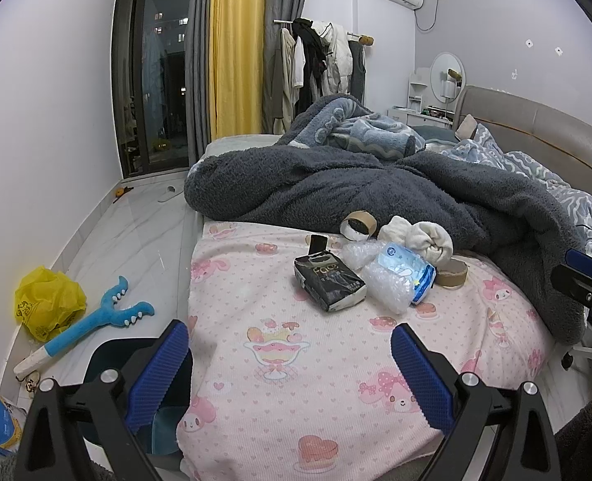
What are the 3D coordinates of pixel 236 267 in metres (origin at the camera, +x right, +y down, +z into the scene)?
(-0.075, 0.033, 0.312)

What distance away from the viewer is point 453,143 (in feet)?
4.27

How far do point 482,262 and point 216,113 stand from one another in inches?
77.16

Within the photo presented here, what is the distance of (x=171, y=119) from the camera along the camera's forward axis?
1.96 metres

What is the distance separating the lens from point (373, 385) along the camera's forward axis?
17.8cm

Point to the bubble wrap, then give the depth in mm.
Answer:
[387, 286], 241 mm

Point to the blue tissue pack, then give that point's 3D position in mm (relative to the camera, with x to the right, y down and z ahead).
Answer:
(408, 270), at (135, 34, 283)

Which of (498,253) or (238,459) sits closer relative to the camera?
(238,459)

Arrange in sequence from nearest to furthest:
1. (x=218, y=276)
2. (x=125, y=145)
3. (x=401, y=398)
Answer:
1. (x=401, y=398)
2. (x=218, y=276)
3. (x=125, y=145)

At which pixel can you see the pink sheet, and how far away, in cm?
(290, 350), 20.8 cm

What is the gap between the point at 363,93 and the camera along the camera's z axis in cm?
183.5

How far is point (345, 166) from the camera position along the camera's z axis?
46.4 centimetres

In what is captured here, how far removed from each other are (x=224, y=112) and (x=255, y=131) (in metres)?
0.30

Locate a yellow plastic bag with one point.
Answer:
(48, 303)

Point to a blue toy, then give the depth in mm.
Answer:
[96, 319], 658 mm

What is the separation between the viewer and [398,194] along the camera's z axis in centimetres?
38.6

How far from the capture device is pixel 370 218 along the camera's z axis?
1.106 feet

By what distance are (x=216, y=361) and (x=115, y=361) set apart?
352 millimetres

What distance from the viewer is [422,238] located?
0.968 ft

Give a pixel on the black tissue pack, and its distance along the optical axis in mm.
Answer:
[328,282], 254 mm

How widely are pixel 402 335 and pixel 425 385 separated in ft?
0.09

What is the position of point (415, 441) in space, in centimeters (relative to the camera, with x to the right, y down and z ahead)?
(9.5, 15.4, 13.5)

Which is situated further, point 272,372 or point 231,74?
point 231,74
